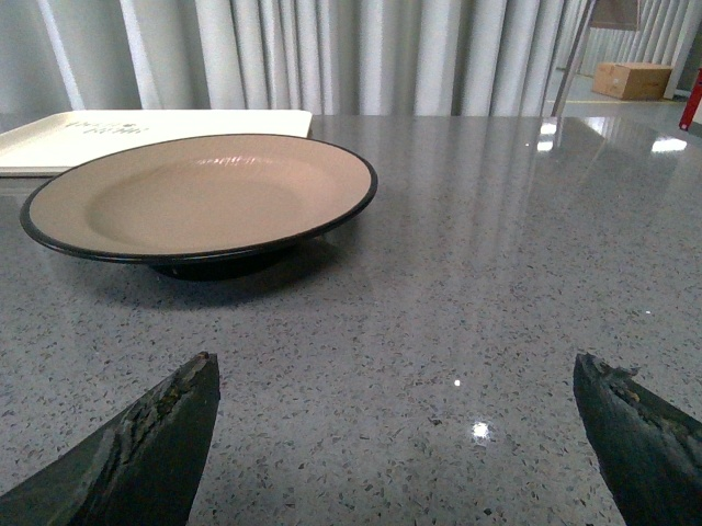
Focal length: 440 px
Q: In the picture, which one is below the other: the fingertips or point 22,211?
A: In the picture, the fingertips are below point 22,211.
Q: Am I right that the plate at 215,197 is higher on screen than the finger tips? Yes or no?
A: Yes.
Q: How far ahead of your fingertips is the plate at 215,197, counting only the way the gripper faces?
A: 255 mm from the fingertips.
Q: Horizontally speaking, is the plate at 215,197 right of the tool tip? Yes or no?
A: no
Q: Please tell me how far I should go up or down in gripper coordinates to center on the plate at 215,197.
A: It's 57 mm down.
